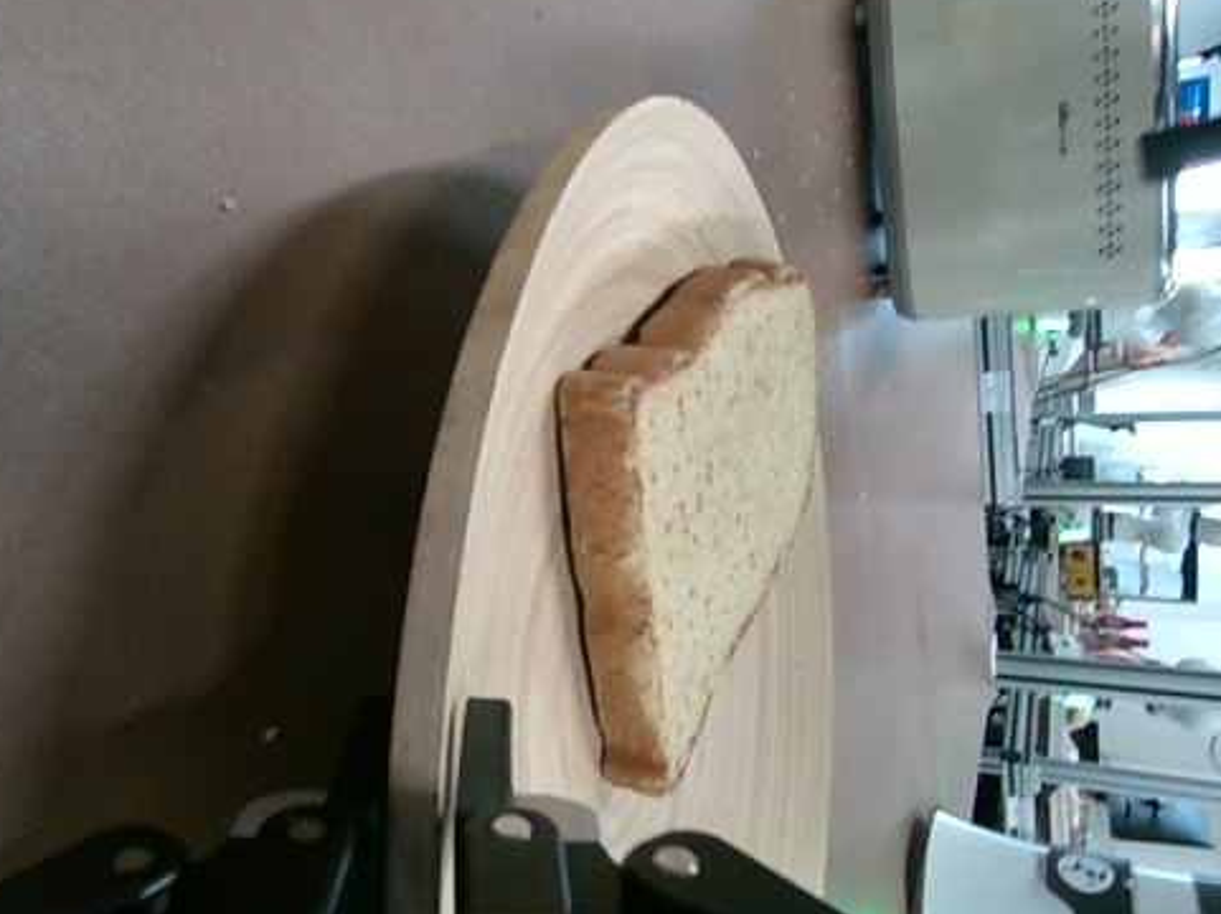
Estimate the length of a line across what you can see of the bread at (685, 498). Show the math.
Real span ≈ 12.9 cm
Edge pixels: (685, 278), (685, 773)
Span in the image = 773 − 278 = 495 px
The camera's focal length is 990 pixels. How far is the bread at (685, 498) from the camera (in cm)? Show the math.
Depth = focal length × real span / span in the image = 990 × 12.9 / 495 = 25.8 cm
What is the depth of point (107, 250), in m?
0.155
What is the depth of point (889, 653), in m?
0.721
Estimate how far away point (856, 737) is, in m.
0.621
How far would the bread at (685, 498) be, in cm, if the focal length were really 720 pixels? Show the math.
Depth = focal length × real span / span in the image = 720 × 12.9 / 495 = 18.8 cm
